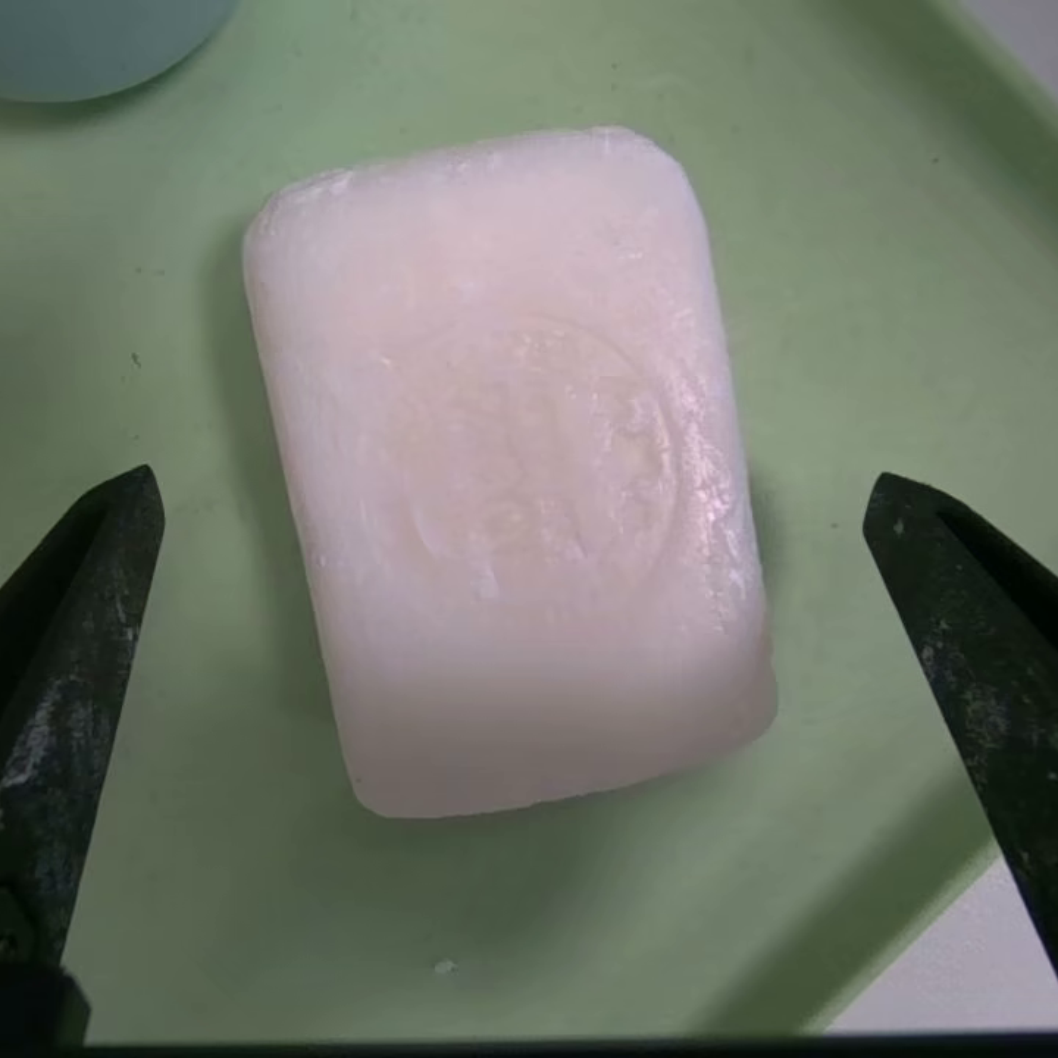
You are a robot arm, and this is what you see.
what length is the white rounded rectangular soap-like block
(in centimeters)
About 8.3 cm.
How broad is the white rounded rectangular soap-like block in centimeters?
Probably around 5.8 cm.
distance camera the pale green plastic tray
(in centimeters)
It's 14.5 cm away.
